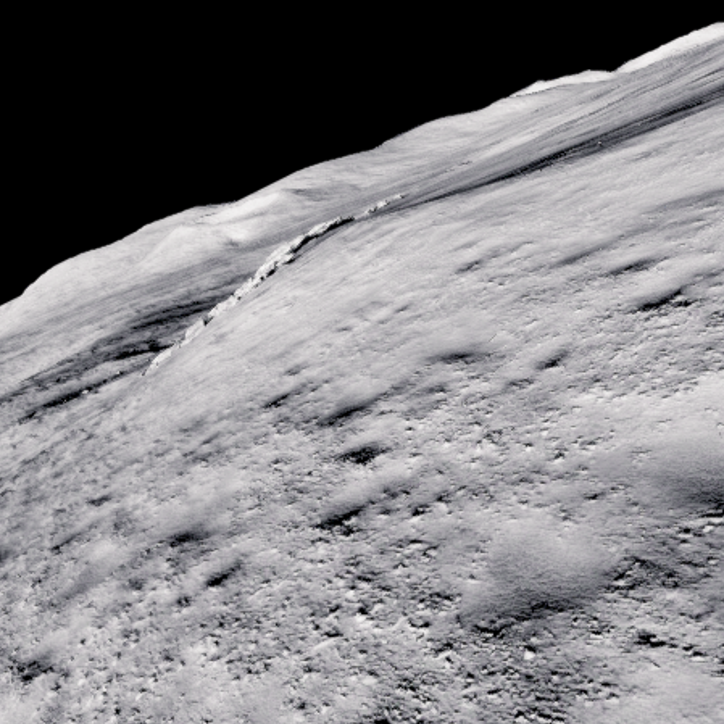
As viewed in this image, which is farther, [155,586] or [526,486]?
[155,586]

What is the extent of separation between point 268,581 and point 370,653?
1.52 m

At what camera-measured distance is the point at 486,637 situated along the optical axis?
3148 millimetres

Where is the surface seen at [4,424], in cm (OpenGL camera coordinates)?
(-2660, -472, -3762)

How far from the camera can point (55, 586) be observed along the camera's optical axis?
6861 millimetres

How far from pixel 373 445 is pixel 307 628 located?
7.98 feet

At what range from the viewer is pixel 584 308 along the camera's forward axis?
634 cm

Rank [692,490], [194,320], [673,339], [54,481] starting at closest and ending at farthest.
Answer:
[692,490] → [673,339] → [54,481] → [194,320]

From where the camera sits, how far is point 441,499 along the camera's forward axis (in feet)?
15.1

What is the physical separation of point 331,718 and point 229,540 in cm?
280

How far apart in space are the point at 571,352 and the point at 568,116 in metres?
28.5

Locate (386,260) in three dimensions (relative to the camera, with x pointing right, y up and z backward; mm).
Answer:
(563, 2404, -12483)

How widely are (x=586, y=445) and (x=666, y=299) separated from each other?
235 cm

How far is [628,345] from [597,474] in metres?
1.85

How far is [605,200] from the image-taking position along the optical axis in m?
9.06

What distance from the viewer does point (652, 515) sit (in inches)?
136

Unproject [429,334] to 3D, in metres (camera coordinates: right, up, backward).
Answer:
(1.03, 0.40, -7.96)

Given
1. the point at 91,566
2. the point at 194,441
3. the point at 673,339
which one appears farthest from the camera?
the point at 194,441

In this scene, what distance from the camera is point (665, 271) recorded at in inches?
243

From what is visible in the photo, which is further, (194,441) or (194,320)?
(194,320)

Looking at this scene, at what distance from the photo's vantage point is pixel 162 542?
20.9 feet

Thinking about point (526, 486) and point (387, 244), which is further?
point (387, 244)

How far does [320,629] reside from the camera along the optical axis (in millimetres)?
3806
